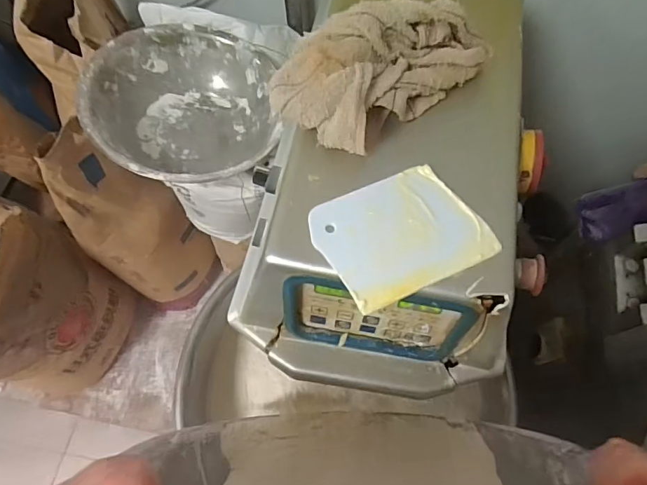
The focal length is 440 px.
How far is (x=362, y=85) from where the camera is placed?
37.3cm

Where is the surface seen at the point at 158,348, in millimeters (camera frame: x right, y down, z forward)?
(-464, 300, 1249)

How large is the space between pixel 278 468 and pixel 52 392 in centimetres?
101.0

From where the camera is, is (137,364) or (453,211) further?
(137,364)

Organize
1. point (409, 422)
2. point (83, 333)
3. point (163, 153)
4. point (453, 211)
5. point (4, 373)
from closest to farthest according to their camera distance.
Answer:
point (453, 211) → point (409, 422) → point (163, 153) → point (4, 373) → point (83, 333)

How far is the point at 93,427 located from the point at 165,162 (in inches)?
40.33

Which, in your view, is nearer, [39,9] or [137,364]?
[39,9]

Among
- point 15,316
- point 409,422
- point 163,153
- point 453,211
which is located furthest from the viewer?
point 15,316

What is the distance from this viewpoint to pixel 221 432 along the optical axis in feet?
1.62

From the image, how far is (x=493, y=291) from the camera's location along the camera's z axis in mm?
347

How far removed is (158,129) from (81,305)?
0.48 m

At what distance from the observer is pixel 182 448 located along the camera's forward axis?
440 mm

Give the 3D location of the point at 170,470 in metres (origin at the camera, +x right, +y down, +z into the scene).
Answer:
(-0.145, 0.218, 0.419)

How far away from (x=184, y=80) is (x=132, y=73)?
0.07m

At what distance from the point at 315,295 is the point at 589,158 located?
92.1cm

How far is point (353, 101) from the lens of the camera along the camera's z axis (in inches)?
14.44

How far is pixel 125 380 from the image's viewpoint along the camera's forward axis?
1208 mm

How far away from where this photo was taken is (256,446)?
19.78 inches

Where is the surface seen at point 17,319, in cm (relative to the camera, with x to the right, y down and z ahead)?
(-52.7, 13.4, 78.0)

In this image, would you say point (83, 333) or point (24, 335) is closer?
point (24, 335)

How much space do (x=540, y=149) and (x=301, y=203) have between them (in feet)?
0.80

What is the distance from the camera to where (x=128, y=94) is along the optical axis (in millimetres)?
670

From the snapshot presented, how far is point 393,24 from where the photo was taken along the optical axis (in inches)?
15.18
